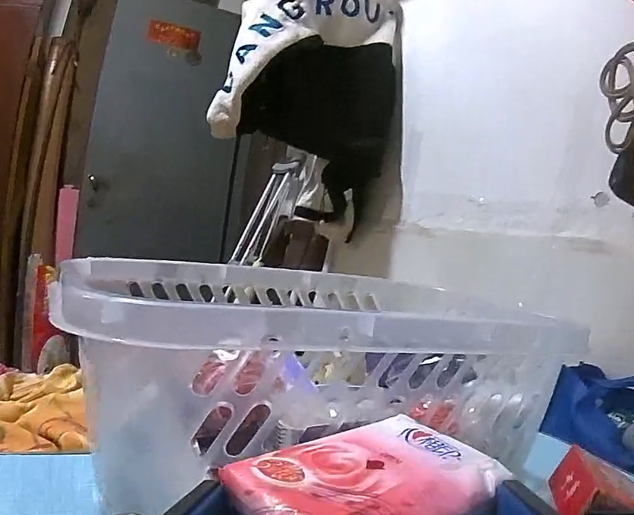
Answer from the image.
Prompt: Is the spot at pixel (409, 231) more in the foreground than the spot at pixel (25, 400)? True or false?
Response: false

Prompt: Is the spot at pixel (92, 221) more in the foreground than the spot at pixel (322, 212)? True or false?
Response: false

Prompt: Is the spot at pixel (580, 120) more in the foreground than the spot at pixel (336, 317)? True or false?
Response: false

Prompt: need distance the spot at pixel (25, 400) to the spot at pixel (92, 221)
In metres, please. Roughly is fine.
Response: 1.6

Prompt: what depth is the spot at pixel (78, 211) at
In metres, please. Roughly is fine.
Response: 2.5

